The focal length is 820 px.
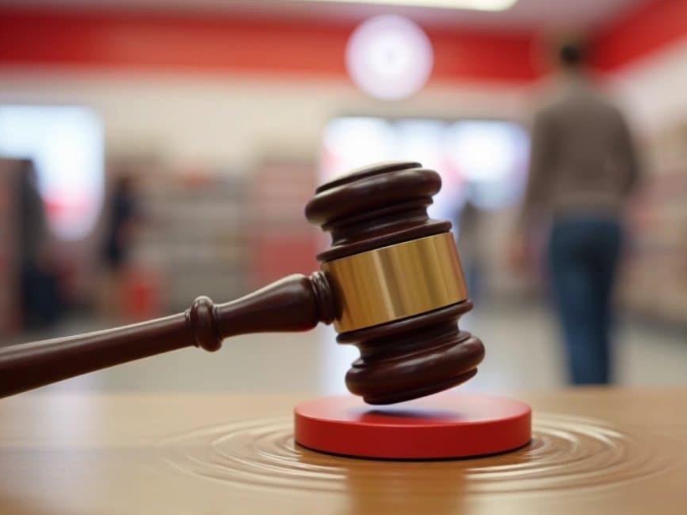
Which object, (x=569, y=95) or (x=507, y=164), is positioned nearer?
(x=569, y=95)

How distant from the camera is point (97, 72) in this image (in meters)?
9.94

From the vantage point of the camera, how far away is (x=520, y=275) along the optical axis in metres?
10.9

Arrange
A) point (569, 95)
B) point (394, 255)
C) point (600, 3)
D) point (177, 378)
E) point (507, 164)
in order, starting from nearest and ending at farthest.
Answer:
point (394, 255), point (569, 95), point (177, 378), point (600, 3), point (507, 164)

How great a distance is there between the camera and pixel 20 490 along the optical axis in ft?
1.67

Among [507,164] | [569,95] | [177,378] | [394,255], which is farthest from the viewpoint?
[507,164]

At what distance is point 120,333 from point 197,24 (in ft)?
32.5

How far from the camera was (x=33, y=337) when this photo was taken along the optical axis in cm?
749

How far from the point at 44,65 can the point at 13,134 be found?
94 cm

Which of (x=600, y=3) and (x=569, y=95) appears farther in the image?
(x=600, y=3)

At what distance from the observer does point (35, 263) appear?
26.3 feet

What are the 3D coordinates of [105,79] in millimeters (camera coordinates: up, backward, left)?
(2123, -9969, 2829)

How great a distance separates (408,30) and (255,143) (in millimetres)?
2318

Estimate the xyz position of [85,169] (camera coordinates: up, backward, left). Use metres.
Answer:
(1.10, -10.44, 3.21)

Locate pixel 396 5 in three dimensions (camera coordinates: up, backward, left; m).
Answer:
(2.91, -9.47, -0.61)

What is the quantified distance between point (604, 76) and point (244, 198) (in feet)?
16.0

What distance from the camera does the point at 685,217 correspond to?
24.6 feet

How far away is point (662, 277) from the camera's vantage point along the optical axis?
26.5 ft

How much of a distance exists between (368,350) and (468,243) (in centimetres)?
931

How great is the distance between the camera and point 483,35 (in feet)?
34.2

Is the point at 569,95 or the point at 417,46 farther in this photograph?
the point at 417,46

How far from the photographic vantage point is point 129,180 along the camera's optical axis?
937 cm

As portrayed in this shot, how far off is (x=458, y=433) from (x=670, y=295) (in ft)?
25.9
